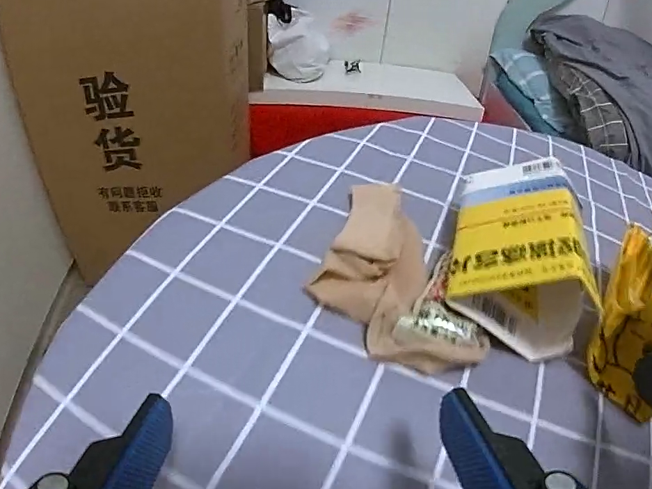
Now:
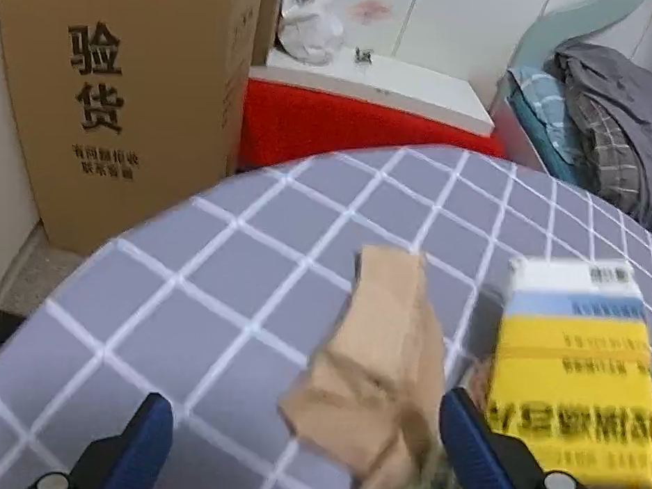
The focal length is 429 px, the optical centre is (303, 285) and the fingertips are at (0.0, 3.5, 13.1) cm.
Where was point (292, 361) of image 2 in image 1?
[310, 261]
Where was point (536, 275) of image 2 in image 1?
[482, 180]
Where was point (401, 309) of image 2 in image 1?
[384, 218]
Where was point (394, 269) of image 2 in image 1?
[378, 196]
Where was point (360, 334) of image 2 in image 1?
[356, 235]
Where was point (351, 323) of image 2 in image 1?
[349, 230]
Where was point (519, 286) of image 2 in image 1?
[470, 189]
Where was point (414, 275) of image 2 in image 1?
[392, 198]
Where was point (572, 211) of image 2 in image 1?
[531, 149]
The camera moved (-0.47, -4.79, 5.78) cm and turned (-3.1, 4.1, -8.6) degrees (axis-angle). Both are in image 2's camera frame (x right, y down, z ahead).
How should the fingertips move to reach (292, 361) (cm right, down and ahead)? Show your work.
Same point in image 1: (310, 261)
Lens distortion: small
Without the rotation = (310, 261) rotated by (3.1, -4.1, 8.6) degrees = (285, 237)
Parallax in y = 237 - 361 = -124 px
Pixels from centre = 237 - 285 = -48 px
Depth = (focal length × move down - pixels from centre × move ahead) / parallax = (429 × (-4.79) - (-48) × 5.78) / (-124) = (-2054.91 - (-277.44)) / (-124) = -1777.47 / (-124) = 14.3 cm
Right of the camera = (x - centre x) × depth / focal length = (292 - 303) × 14.3 / 429 = -0.4 cm
Down from the camera = (y - centre y) × depth / focal length = (361 - 285) × 14.3 / 429 = 2.5 cm
From the fingertips = (right, down, depth) - fingertips = (-0.4, 2.5, 14.3) - (0.0, 3.5, 13.1) = (-0.4, -1.0, 1.2) cm
If I closed now, would that point be between the fingertips? maybe
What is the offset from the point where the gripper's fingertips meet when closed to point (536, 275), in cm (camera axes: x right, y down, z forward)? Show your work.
Same point in image 1: (482, 180)
Lens distortion: too large to triangulate
Estimated depth ≈ 14.9 cm
Right of the camera ≈ 9.1 cm
Down from the camera ≈ -0.4 cm
From the fingertips = (right, down, depth) - fingertips = (9.1, -0.4, 14.9) - (0.0, 3.5, 13.1) = (9.1, -3.9, 1.8) cm
If I closed now, would that point be between the fingertips? no
